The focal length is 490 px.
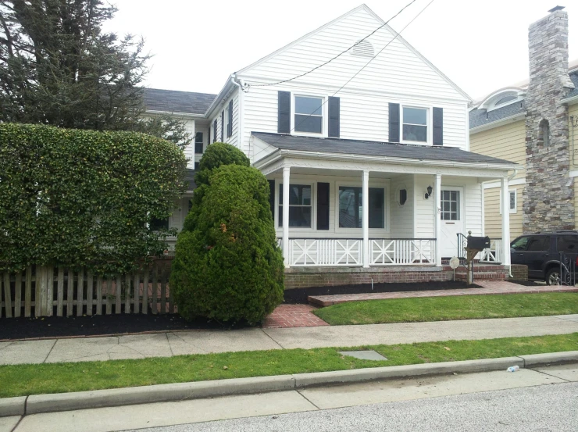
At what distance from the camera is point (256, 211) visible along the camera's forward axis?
28.7ft

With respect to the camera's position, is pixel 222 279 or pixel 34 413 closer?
pixel 34 413

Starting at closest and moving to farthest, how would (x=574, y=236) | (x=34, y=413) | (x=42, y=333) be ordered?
1. (x=34, y=413)
2. (x=42, y=333)
3. (x=574, y=236)

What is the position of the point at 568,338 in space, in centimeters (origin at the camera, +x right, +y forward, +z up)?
(469, 830, -206)

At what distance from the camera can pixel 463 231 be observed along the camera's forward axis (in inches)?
637

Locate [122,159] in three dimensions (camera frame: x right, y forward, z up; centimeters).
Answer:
(-298, 884, 101)

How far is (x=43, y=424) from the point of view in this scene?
470 cm

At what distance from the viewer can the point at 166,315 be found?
30.6ft

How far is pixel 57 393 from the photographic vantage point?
17.0 ft

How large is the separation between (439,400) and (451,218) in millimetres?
11377

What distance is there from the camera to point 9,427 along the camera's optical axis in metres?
4.62

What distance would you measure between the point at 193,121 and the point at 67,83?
8381 millimetres

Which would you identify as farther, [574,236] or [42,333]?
[574,236]

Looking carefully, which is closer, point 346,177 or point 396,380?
point 396,380

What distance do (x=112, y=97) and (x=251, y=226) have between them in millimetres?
5438

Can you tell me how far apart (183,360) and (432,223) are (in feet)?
36.6

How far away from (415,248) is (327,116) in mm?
5063

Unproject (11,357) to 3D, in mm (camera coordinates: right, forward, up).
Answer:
(-3682, 6555, -1874)

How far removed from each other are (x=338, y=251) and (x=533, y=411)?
28.9 feet

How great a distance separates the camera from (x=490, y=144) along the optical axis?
22672mm

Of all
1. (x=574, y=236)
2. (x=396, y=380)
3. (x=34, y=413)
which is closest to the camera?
(x=34, y=413)

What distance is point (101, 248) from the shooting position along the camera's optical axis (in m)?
8.83

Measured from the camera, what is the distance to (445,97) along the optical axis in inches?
677
